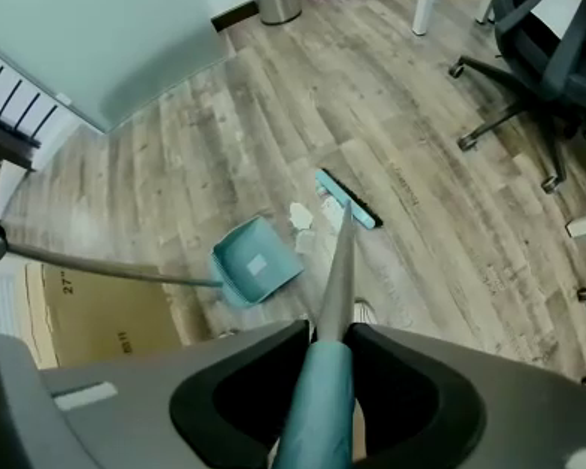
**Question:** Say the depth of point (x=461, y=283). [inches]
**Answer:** 22.5 inches

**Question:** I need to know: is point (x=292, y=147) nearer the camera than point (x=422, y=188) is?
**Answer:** no

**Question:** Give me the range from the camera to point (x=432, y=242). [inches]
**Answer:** 24.1 inches

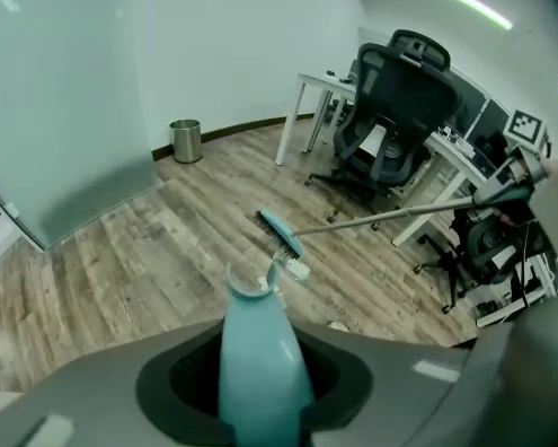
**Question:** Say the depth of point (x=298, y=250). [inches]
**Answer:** 27.3 inches

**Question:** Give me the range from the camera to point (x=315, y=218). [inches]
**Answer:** 44.2 inches

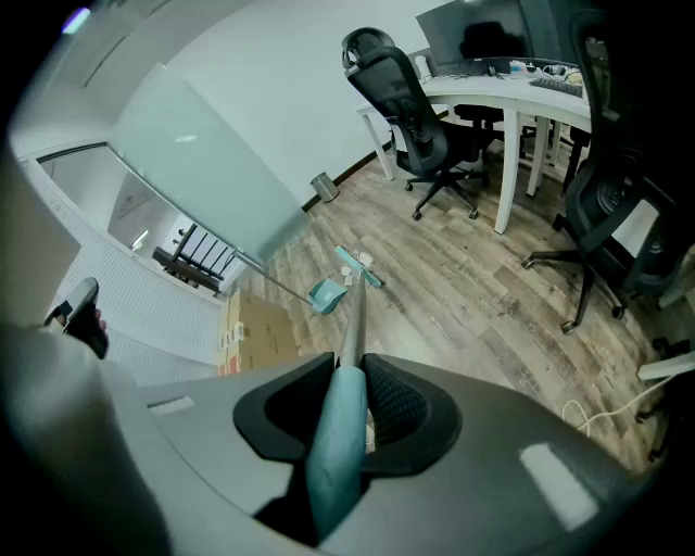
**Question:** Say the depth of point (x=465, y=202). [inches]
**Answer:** 38.0 inches

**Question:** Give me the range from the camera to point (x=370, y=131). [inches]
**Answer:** 43.3 inches

